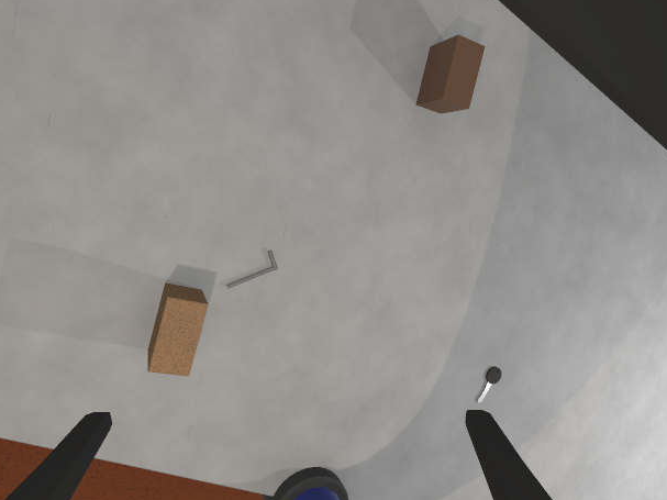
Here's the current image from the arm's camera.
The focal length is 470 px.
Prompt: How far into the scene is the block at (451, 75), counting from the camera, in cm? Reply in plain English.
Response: Looks like 45.9 centimetres.

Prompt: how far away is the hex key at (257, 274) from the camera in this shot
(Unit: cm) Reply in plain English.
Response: The depth is 46.8 centimetres.

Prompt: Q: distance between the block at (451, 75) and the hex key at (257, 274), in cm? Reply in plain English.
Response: That's roughly 27.5 centimetres.

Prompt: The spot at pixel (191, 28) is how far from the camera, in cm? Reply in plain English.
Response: Around 41.2 centimetres.

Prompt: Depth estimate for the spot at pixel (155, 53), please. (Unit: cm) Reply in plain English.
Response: 40.5 centimetres or so.

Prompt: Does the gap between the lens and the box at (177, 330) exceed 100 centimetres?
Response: No

